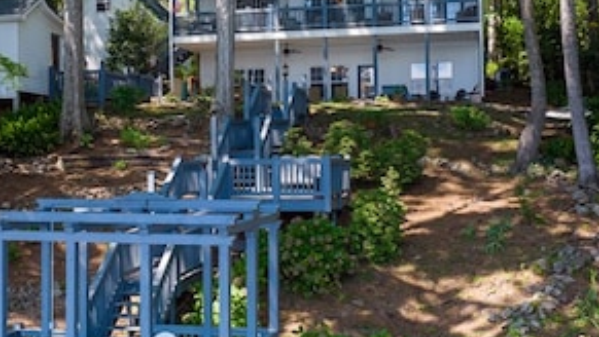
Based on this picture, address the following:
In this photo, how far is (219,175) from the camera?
531 inches

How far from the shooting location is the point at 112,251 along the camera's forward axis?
1034 cm

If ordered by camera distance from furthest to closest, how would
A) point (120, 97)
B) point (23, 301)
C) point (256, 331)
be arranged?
1. point (120, 97)
2. point (23, 301)
3. point (256, 331)

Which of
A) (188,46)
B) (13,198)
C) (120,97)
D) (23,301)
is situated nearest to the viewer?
(23,301)

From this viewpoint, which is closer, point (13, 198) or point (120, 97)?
point (13, 198)

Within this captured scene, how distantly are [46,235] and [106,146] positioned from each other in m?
10.9

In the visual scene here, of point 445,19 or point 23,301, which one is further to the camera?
point 445,19

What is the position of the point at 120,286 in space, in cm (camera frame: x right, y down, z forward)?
(-227, 150, 1067)

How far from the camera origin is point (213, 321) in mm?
10676

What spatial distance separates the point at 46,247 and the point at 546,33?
74.2 feet

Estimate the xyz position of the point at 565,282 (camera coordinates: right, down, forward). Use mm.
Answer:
(3908, 1682, 12918)

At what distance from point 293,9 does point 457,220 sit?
49.6ft

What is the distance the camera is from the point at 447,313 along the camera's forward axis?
40.6 ft

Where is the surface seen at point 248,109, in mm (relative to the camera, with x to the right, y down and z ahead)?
(-1070, -1209, 17388)

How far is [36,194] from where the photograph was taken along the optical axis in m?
16.1

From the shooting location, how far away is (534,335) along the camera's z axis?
456 inches

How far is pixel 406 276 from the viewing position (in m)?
13.4

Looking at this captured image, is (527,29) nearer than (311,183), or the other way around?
(311,183)

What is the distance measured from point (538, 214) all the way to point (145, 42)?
77.6 feet

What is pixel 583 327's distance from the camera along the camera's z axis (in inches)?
458

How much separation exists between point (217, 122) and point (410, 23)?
14.4 m

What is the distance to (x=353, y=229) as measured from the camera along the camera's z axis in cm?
1372

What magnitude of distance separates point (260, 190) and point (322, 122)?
713 cm
